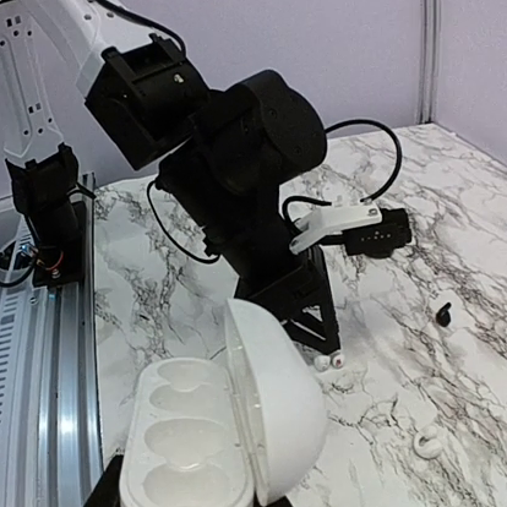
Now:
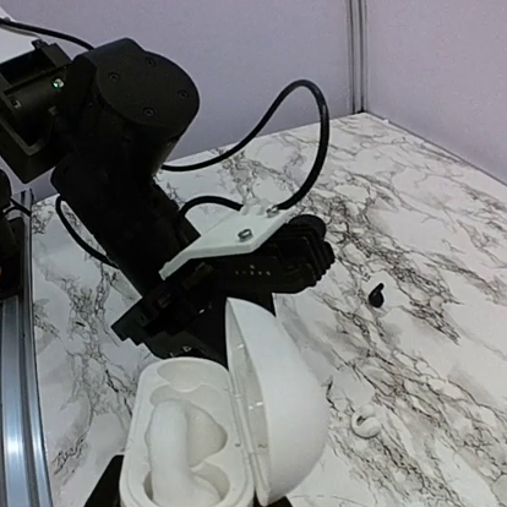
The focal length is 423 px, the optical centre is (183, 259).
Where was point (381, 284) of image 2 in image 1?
[448, 303]
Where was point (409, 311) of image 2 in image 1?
[474, 334]
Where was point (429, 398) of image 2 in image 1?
[488, 424]
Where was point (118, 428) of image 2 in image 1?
hidden
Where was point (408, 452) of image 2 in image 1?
[465, 477]
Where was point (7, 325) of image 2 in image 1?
[66, 311]
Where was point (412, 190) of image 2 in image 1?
[479, 208]
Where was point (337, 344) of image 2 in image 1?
[403, 361]
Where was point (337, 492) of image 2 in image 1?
out of view
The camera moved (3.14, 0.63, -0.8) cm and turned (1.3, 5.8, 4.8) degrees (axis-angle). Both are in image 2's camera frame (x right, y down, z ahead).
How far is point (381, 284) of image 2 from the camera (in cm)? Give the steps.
In image 1: (448, 303)
Lens distortion: too large to triangulate
Estimated depth ≈ 40.9 cm
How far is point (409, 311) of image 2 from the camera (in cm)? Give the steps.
In image 1: (474, 334)
Lens distortion: too large to triangulate
Estimated depth ≈ 37.9 cm
